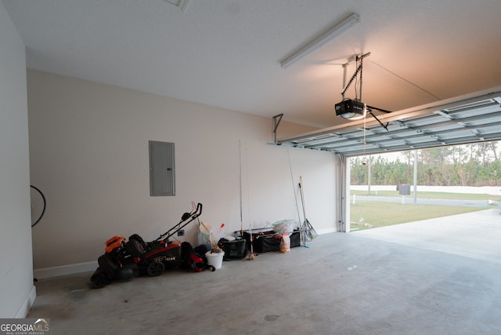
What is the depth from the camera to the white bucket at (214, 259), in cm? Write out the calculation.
Edge pixels: (205, 254), (224, 254)
True span parallel to the image plane ≈ 32.9 cm
Apparent span = 224 − 205 = 19 px
Focal length ≈ 220 px
Distance = focal length × true span / apparent span = 220 × 32.9 / 19 = 380.9 cm
